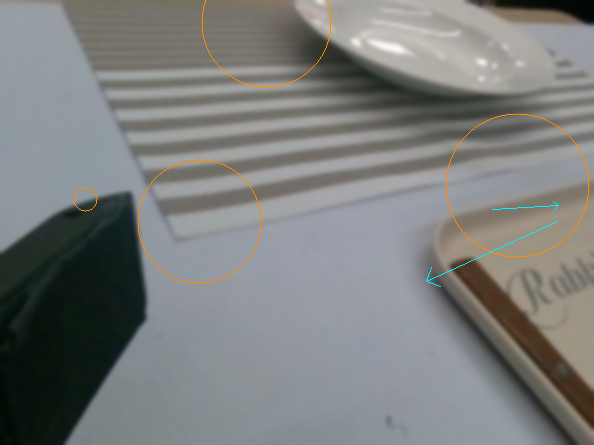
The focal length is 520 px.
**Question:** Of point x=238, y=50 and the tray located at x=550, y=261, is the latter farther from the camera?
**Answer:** no

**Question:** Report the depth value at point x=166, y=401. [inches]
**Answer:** 6.7in

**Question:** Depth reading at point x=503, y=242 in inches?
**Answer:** 10.1in

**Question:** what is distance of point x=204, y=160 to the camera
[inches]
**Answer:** 10.6in

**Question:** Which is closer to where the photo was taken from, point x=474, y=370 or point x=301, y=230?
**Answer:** point x=474, y=370

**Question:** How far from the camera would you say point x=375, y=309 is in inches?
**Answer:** 8.4in

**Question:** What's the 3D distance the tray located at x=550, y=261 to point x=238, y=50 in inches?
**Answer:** 10.1in

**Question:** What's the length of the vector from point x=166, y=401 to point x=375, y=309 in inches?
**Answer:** 3.4in

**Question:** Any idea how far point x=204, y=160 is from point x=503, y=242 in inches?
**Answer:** 6.3in

